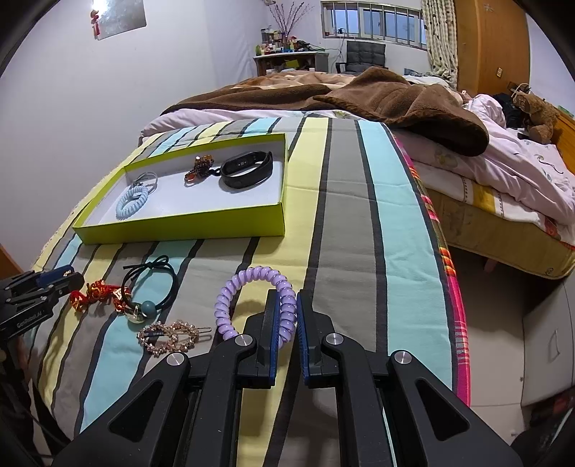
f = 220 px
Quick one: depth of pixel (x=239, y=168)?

26.2 cm

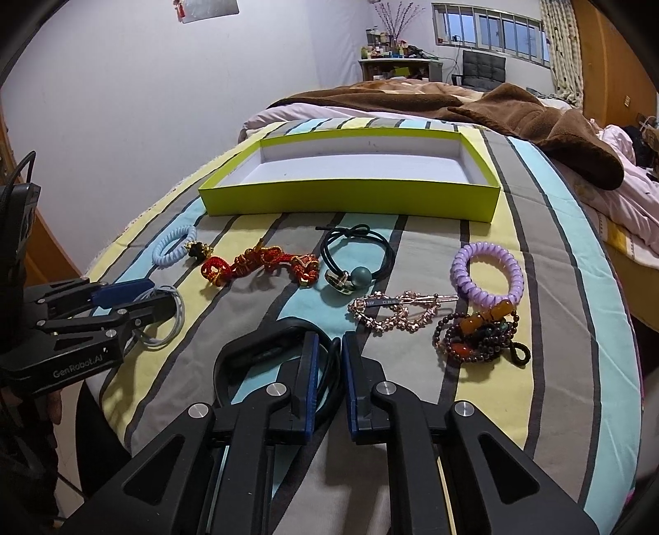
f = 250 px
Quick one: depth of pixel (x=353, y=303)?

13.8 cm

